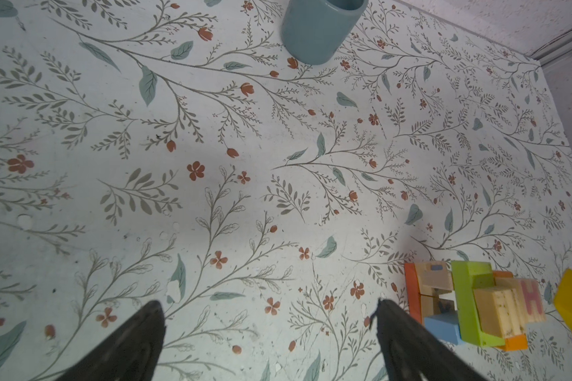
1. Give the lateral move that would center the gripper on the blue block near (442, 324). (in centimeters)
right 15.2
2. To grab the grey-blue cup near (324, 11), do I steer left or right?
right
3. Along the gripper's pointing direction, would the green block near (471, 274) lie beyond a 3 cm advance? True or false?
True.
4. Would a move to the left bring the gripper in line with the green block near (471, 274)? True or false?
False.
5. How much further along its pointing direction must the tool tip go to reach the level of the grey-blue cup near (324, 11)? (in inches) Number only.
8.2
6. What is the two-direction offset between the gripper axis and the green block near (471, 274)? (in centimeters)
right 16.9, down 6.0
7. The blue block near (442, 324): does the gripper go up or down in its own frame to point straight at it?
down
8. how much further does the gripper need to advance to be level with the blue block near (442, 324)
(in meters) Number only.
0.063
